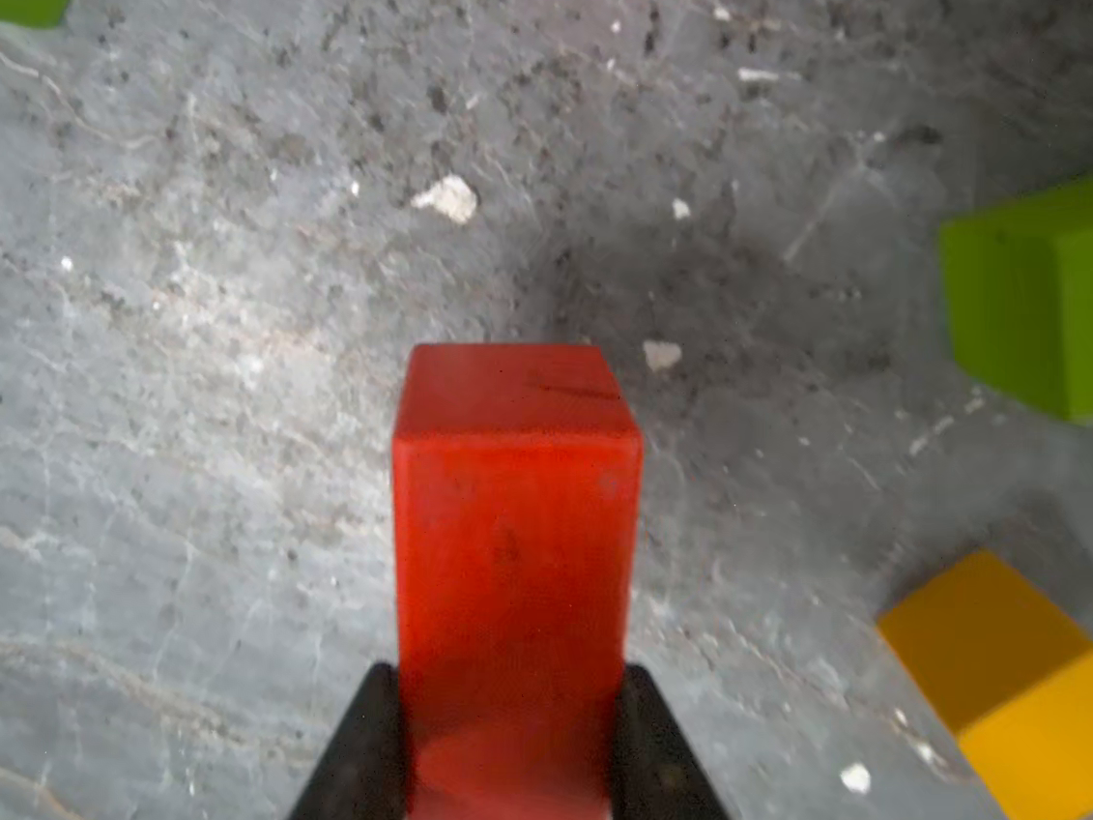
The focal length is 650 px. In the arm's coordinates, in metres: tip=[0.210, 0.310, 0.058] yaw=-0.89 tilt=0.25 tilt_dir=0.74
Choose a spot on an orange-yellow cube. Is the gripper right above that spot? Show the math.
Orange-yellow cube: pixel (1026, 690)
Spot straight below the gripper: (530, 694)
Gap right in the image: about 0.088 m
Gap up in the image: about -0.014 m
Image right, in the arm's axes = (cos(yaw), sin(yaw)) = (cos(-0.89), sin(-0.89)) = (0.629, -0.777)
Image up, in the arm's axes = (-sin(yaw), cos(yaw)) = (0.777, 0.629)
Move = gap right * image right + gap up * image up = 0.088 * (0.629, -0.777) + (-0.014) * (0.777, 0.629) = (0.044, -0.077) m
Goal = tip + move = (0.210, 0.310) + (0.044, -0.077) = (0.254, 0.233) m
Distance to move = sqrt(0.044^2 + (-0.077)^2) = 0.089 m
Lined up (within 0.02 m)? 0.089 >= 0.02, so no
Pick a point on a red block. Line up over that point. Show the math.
Red block: pixel (517, 440)
Spot straight below the gripper: (530, 694)
Gap right in the image: about -0.002 m
Gap up in the image: about 0.042 m
Image right, in the arm's axes = (cos(yaw), sin(yaw)) = (cos(-0.89), sin(-0.89)) = (0.629, -0.777)
Image up, in the arm's axes = (-sin(yaw), cos(yaw)) = (0.777, 0.629)
Move = gap right * image right + gap up * image up = -0.002 * (0.629, -0.777) + 0.042 * (0.777, 0.629) = (0.031, 0.028) m
Goal = tip + move = (0.210, 0.310) + (0.031, 0.028) = (0.241, 0.338) m
Distance to move = sqrt(0.031^2 + 0.028^2) = 0.042 m
Lined up already (within 0.02 m)? 0.042 >= 0.02, so no
